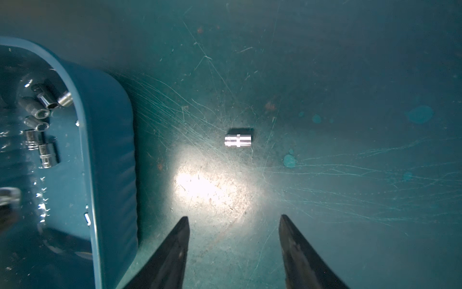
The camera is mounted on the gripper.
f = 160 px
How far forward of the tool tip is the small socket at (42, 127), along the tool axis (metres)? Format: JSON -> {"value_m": 0.109}
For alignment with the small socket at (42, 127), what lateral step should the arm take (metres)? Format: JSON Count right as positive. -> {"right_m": -0.219}
